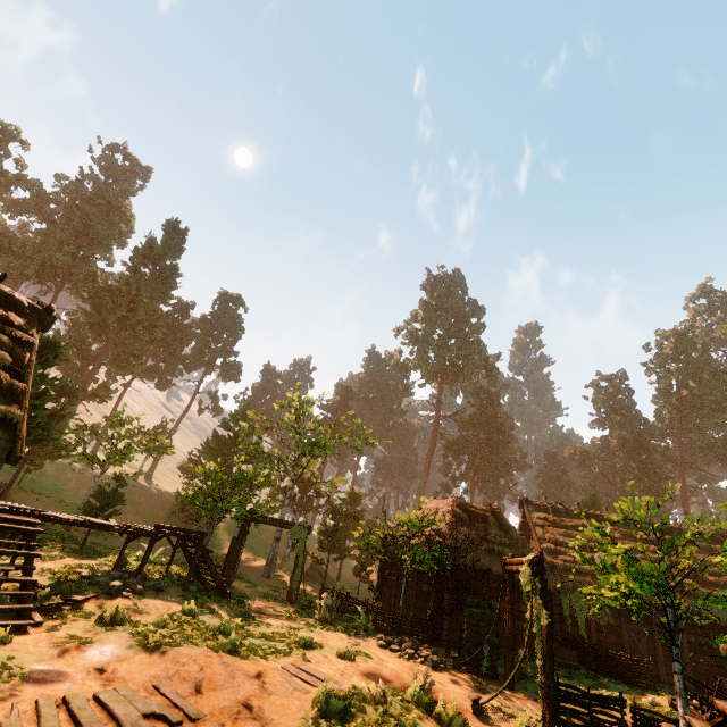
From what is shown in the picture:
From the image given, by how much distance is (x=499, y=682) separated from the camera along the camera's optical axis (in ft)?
39.1

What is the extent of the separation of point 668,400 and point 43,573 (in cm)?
6688

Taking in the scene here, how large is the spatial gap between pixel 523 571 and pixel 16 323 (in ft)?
52.4

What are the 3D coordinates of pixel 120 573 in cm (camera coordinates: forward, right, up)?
(1242, -829, -716)

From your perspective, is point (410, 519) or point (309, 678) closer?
point (309, 678)

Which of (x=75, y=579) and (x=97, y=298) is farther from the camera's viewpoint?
(x=97, y=298)

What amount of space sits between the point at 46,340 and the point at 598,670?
30729mm

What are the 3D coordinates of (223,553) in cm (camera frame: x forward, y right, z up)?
(3372, -1301, -1765)

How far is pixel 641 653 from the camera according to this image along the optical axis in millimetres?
17344

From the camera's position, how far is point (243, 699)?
662cm

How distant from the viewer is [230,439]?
35.2 metres

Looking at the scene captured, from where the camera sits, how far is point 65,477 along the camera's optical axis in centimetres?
3312

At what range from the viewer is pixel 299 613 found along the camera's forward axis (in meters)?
16.1

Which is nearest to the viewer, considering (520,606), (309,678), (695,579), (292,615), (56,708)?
(56,708)

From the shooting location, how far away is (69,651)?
7328 millimetres

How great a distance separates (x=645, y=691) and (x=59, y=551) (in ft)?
78.9

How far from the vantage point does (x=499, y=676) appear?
40.7 ft

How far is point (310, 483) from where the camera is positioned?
41375 mm

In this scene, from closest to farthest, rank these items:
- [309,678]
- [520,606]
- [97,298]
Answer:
[309,678] → [520,606] → [97,298]

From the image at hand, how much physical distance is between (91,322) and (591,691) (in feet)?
165

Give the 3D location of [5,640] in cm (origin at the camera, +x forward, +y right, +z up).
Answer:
(727, -717, -553)

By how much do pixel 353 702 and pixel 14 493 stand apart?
32.7 meters
